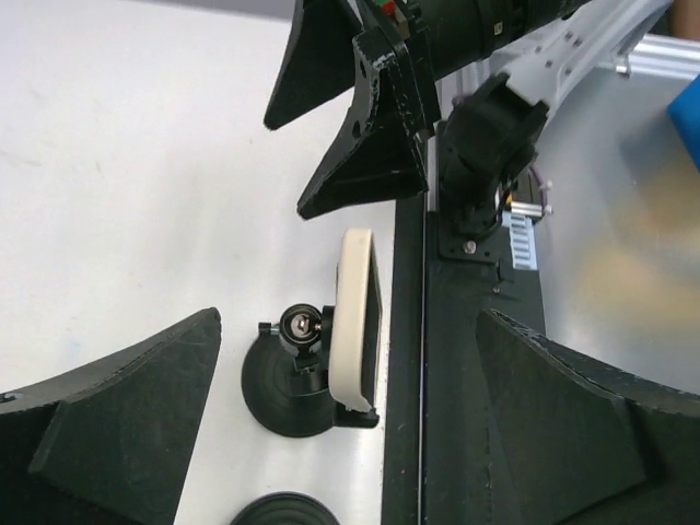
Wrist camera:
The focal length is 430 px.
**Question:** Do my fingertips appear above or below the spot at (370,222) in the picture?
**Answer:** below

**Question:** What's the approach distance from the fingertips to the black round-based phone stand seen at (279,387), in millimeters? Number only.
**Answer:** 86

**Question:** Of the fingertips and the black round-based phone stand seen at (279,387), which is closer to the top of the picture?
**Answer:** the fingertips

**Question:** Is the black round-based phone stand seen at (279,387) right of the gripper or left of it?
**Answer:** left

